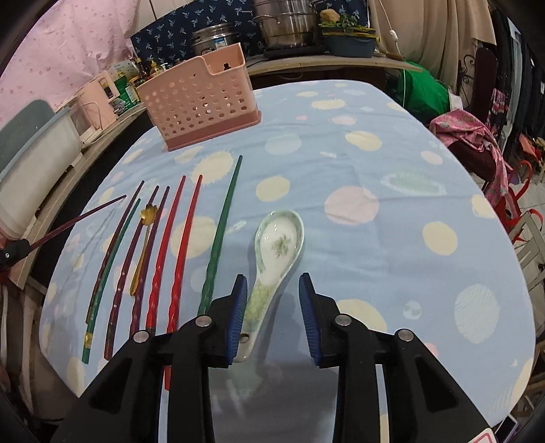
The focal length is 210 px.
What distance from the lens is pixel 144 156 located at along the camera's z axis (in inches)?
14.87

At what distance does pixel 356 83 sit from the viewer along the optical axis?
41.5cm

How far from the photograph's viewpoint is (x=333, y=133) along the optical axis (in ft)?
0.828

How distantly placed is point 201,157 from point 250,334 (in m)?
0.258

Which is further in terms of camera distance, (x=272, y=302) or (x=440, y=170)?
(x=440, y=170)

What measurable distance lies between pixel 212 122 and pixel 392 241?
0.316 metres

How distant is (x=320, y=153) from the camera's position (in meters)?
0.230

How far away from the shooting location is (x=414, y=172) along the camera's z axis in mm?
185

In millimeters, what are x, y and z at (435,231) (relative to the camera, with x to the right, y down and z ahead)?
(137, 2, 140)

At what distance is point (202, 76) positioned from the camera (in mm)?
244

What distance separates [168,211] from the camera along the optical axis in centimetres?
23.2

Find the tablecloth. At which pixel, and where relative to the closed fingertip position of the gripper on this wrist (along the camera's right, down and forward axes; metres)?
(392, 204), offset (0.104, -0.058, 0.038)

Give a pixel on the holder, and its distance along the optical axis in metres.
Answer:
(201, 102), 0.280 metres

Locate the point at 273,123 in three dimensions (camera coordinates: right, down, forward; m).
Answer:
(-0.001, -0.167, 0.305)

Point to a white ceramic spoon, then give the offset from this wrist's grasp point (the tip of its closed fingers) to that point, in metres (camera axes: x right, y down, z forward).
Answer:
(278, 245), offset (0.002, -0.024, 0.033)

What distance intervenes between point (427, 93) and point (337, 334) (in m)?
1.073

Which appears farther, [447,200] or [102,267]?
[102,267]

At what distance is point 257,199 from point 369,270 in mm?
123

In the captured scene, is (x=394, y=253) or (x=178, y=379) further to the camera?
(x=394, y=253)

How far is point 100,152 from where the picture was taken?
1.319 ft

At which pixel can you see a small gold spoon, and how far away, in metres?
(149,214), 0.225 metres
